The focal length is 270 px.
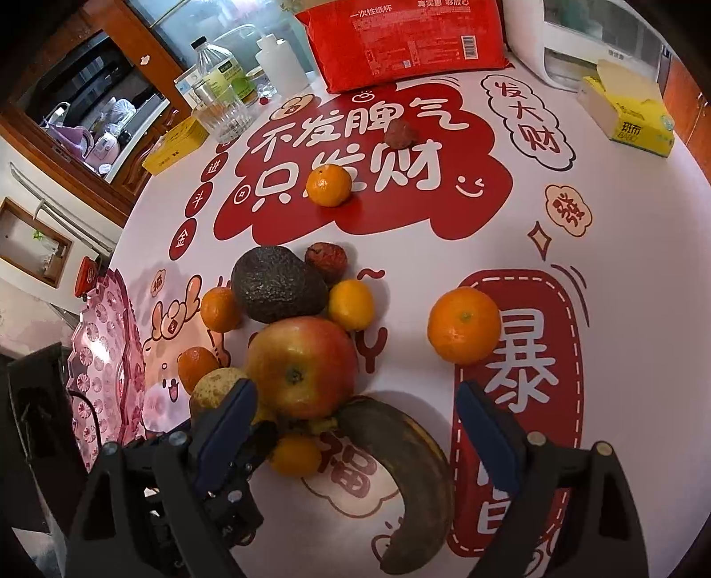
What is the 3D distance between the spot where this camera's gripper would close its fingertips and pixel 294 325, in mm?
49

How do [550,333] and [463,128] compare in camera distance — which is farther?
[463,128]

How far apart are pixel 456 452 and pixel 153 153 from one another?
734 millimetres

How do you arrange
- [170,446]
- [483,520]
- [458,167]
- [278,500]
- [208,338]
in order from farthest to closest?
[208,338] → [458,167] → [278,500] → [483,520] → [170,446]

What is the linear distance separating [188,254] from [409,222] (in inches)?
10.58

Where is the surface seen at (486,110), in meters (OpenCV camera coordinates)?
(0.155, -0.232, 0.233)

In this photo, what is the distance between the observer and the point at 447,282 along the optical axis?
0.188 m

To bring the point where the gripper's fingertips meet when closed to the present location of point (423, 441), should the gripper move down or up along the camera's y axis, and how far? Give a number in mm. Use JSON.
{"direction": "down", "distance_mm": 40}

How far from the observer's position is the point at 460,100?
25.0cm

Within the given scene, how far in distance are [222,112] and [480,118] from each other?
387mm

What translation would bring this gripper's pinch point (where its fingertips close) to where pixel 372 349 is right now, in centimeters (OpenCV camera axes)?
(1.0, -0.6, 6.0)

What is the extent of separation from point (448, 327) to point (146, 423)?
345 mm

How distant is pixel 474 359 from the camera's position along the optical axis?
149 mm

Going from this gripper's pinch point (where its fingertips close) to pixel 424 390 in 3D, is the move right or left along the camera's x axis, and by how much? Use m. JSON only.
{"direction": "right", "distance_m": 0.044}

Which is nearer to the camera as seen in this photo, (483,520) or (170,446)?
(170,446)

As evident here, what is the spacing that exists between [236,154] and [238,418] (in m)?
0.400

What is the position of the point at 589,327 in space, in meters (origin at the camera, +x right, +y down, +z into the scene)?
(0.170, 0.016, 0.144)

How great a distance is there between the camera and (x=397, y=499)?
15.0cm

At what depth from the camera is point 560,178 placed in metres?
0.183

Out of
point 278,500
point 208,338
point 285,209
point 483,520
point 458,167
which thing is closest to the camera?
point 483,520

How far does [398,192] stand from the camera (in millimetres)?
226

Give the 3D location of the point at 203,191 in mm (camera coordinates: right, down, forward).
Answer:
(-228, -171, 333)

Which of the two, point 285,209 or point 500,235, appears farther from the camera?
point 285,209

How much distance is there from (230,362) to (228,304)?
0.053 metres

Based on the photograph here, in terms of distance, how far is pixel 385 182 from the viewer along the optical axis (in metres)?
0.234

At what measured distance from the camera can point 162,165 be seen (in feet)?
1.418

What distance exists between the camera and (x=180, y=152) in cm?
41.2
